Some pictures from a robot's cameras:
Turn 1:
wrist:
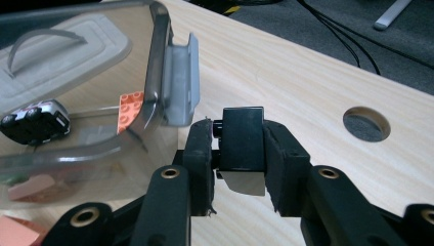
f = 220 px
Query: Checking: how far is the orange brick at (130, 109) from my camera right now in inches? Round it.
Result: Looks like 11 inches.
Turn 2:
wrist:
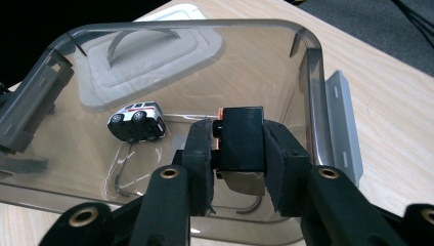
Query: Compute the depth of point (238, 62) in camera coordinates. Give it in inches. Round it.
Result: It's about 13 inches away.
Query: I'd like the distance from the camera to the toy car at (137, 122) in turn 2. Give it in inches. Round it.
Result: 10 inches or so.
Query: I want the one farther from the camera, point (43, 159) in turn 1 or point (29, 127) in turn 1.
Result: The farther one is point (29, 127) in turn 1.
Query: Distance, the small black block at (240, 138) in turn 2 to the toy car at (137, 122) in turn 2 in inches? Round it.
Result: It's about 7 inches.
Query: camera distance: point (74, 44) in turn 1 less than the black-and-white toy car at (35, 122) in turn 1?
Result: no
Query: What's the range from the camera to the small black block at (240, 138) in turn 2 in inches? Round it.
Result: Its depth is about 4 inches.
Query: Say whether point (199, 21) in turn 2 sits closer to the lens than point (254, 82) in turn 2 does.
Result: yes
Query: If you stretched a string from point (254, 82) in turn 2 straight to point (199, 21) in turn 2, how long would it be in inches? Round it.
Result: I get 6 inches.
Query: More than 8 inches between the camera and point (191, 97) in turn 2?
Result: yes
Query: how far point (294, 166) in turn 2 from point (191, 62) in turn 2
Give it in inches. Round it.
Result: Looks like 12 inches.
